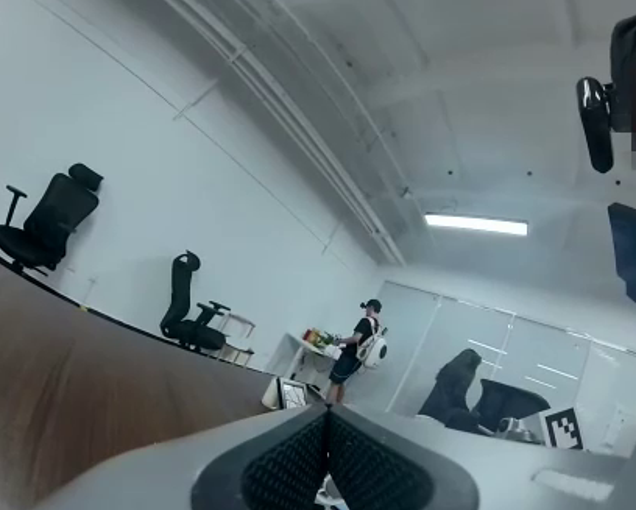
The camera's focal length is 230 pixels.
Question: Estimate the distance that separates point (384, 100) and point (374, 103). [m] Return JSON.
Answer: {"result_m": 0.140}

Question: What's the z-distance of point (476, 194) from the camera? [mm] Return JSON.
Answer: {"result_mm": 3015}

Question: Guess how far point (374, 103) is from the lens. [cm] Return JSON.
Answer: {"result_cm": 284.6}

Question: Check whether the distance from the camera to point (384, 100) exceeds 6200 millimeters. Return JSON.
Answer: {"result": false}

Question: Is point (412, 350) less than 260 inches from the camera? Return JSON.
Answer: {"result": true}

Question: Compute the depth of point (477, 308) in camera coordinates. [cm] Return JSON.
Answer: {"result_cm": 290.1}

